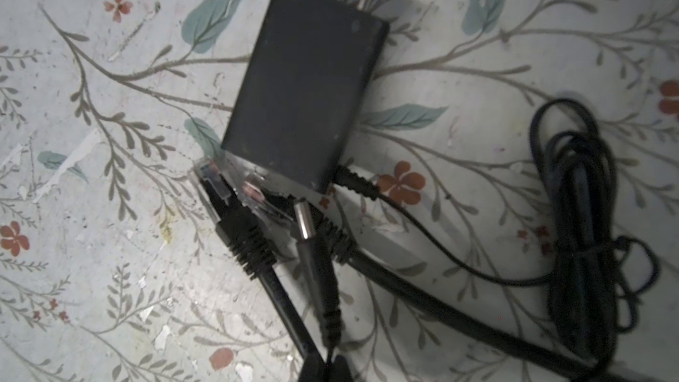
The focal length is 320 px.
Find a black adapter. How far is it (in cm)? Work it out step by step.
Position in the image: (319, 40)
Edges: (248, 66), (360, 107)
Size in pixels = sqrt((360 - 248)**2 + (107 - 66)**2) = 119 px
Real size ~ 3.4 cm
Distance = focal length * real size / size in pixels = 320 * 3.4 / 119 = 9.1 cm
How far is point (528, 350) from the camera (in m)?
0.110
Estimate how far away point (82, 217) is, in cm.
13.3
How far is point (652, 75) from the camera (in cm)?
10.2
